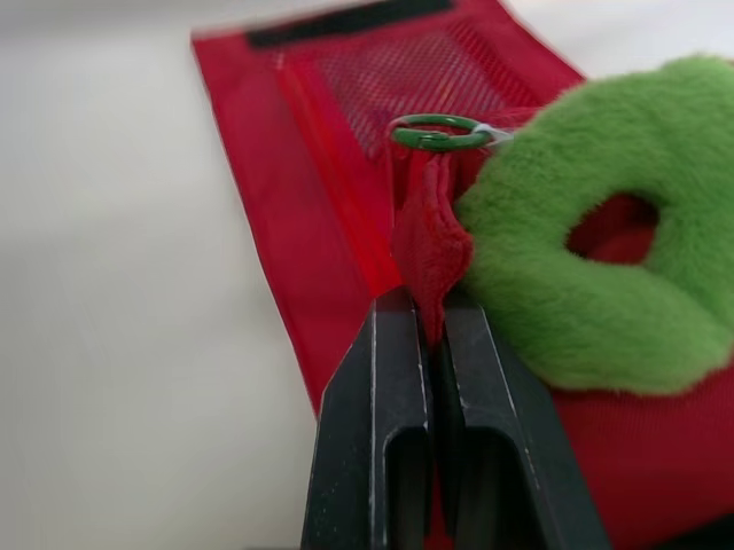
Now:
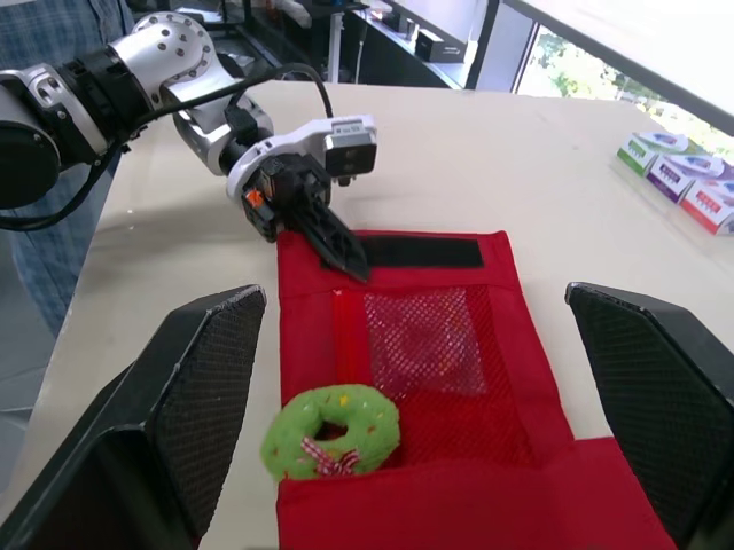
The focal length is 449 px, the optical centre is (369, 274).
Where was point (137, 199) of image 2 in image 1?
out of view
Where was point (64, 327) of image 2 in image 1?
out of view
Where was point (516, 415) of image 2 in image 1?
hidden
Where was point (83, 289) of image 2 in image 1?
out of view
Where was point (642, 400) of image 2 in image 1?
on the gripper
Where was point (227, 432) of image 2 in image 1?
on the gripper
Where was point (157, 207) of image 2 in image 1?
out of view
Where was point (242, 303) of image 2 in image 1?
on the gripper
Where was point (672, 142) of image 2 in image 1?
out of view
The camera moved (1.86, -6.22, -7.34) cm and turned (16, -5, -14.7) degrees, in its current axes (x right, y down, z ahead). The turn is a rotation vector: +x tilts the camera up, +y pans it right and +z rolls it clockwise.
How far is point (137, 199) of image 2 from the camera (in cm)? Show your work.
In image 1: out of view, so can't triangulate
Estimated depth ≈ 40.4 cm
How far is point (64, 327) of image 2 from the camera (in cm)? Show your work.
In image 1: out of view, so can't triangulate
Estimated depth ≈ 30.0 cm
